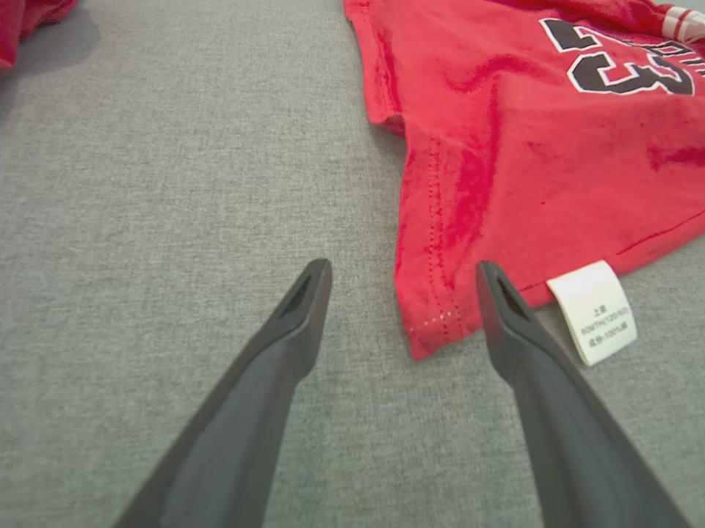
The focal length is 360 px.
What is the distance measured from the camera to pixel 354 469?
10.4 centimetres

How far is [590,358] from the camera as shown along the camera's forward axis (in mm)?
114

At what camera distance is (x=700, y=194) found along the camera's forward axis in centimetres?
14.3

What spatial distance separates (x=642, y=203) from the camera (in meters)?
0.141

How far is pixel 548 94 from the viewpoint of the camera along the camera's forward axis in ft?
0.594

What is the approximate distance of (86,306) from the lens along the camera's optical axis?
0.123 meters

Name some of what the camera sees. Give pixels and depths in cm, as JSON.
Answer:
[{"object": "white care label", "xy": [595, 311], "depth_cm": 11.8}]

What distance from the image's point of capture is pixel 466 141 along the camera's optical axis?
16.3 centimetres

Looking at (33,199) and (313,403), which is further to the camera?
(33,199)

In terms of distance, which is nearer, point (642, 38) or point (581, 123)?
point (581, 123)

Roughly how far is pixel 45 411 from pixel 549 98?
0.243 m

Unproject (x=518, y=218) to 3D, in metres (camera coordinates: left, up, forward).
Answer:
(-0.061, 0.017, 0.125)

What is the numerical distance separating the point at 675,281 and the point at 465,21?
20.1 centimetres

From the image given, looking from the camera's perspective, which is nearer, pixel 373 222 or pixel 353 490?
pixel 353 490

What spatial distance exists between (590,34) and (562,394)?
26.2 centimetres

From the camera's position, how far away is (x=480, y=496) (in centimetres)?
10.1

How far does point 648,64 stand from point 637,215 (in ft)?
0.438

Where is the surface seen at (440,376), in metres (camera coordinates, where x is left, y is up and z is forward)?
(-0.029, -0.037, 0.115)
